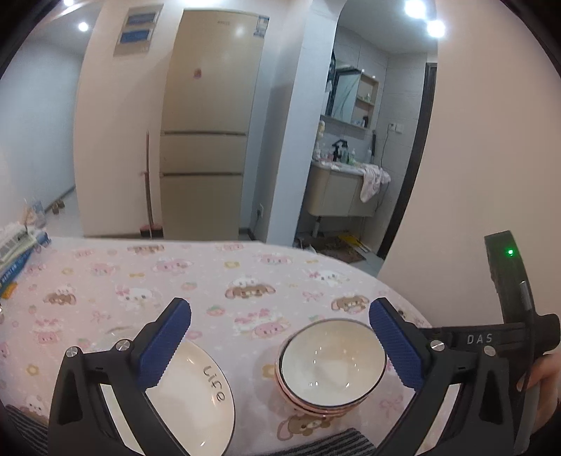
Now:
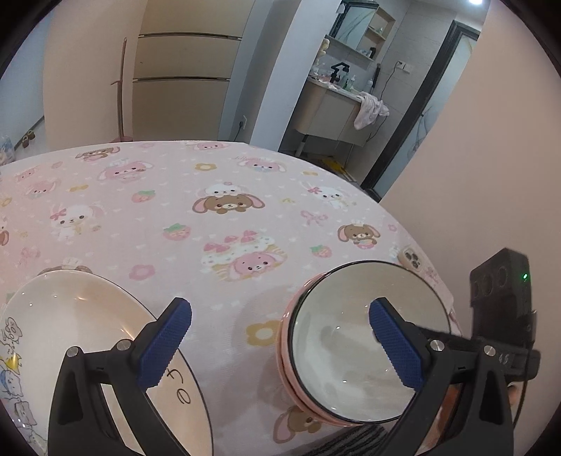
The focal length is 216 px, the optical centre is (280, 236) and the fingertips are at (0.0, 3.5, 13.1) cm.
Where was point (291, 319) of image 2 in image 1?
[283, 353]
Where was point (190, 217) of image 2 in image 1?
[223, 301]
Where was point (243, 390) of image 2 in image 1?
[259, 403]
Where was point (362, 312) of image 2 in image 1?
[339, 351]
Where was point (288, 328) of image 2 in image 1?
[280, 357]
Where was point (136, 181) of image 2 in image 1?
[182, 274]
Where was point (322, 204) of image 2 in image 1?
[320, 284]
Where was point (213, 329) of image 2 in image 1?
[241, 368]
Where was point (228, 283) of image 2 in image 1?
[250, 341]
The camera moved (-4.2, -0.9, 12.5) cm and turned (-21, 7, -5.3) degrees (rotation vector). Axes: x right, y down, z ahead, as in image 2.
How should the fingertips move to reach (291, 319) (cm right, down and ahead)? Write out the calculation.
Same point in image 1: (283, 353)
Lens distortion: too large to triangulate
Depth: about 12.8 cm
Right of the camera: about 0.7 cm
Down from the camera: about 5.2 cm
Offset = (right, down, depth) - fingertips = (0.7, 5.2, 12.8) - (0.0, 3.5, 13.1) = (0.7, 1.7, -0.3) cm
Would the fingertips close on that exact spot? maybe
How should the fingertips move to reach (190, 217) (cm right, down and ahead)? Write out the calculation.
Same point in image 1: (223, 301)
Lens distortion: small
Corrected for the turn = (223, 301) rotated by (21, -7, 5.3) degrees = (194, 214)
Shift in x = 194 - 190 = 4 px, too small to triangulate
Depth: about 24.5 cm
Right of the camera: about -10.9 cm
Down from the camera: about -2.3 cm
Offset = (right, down, depth) - fingertips = (-10.9, -2.3, 24.5) - (0.0, 3.5, 13.1) = (-10.9, -5.8, 11.4) cm
Would the fingertips close on that exact spot? no
